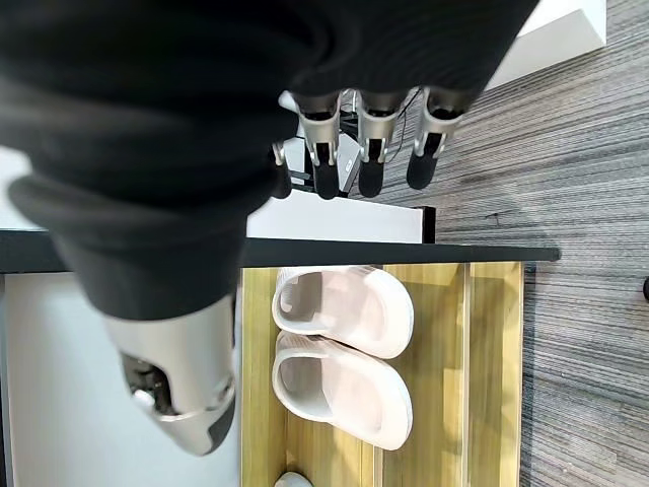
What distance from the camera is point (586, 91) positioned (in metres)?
0.514

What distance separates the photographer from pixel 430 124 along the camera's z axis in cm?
13.8

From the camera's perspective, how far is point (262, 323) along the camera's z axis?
0.472 m

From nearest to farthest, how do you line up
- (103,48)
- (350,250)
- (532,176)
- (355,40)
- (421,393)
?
(103,48), (355,40), (350,250), (421,393), (532,176)

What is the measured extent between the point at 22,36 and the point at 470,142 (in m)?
0.761

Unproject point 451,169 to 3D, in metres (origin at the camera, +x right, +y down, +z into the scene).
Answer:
(0.312, -0.194, 0.699)

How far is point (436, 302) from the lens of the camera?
0.462 metres

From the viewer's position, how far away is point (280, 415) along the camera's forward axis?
1.596 feet

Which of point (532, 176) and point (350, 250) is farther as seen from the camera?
point (532, 176)

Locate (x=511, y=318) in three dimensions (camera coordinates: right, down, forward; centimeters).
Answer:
(35.0, 10.2, 55.3)

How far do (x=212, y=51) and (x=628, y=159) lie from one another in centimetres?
66.9

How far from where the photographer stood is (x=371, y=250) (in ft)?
1.029

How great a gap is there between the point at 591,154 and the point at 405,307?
475mm

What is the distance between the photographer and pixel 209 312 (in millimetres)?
57

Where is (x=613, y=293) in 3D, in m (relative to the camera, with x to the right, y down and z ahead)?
(0.465, 0.053, 0.486)

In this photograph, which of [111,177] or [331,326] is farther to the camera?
[331,326]

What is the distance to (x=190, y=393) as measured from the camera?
2.46 inches

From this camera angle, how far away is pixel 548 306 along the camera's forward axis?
21.74 inches

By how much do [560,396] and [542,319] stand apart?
0.129 m

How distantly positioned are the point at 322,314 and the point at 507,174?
1.597 feet

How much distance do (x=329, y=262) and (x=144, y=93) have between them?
0.812ft

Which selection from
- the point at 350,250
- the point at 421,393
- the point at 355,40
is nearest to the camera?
the point at 355,40
